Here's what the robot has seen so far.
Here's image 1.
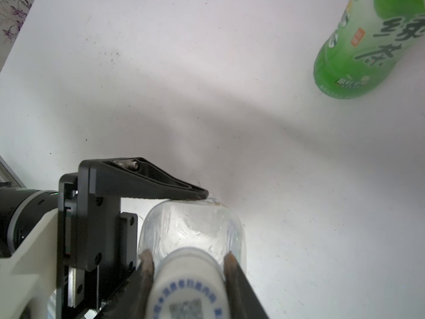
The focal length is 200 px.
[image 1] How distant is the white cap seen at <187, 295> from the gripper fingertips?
28 mm

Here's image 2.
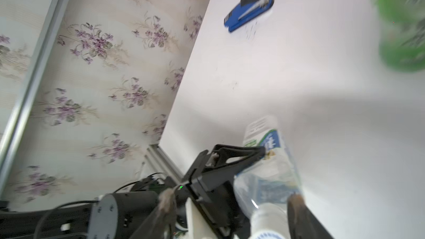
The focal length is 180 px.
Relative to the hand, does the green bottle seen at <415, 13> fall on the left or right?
right

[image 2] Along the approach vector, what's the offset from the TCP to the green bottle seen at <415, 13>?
117 mm

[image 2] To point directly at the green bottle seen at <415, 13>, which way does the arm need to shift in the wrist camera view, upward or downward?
up

